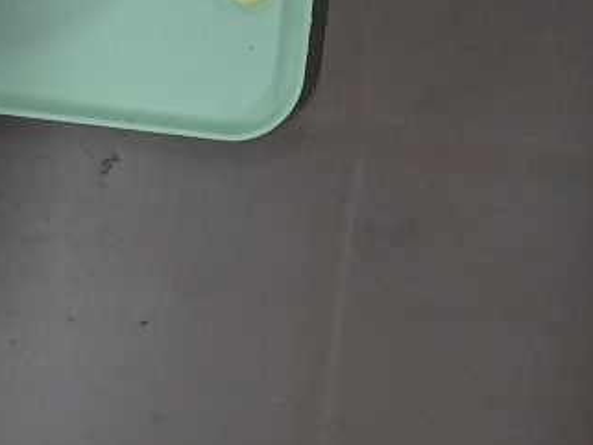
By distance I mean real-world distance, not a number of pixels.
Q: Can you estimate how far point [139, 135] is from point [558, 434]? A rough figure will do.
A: 10 inches
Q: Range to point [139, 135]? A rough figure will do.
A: 17 inches
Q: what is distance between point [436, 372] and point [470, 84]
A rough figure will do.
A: 6 inches
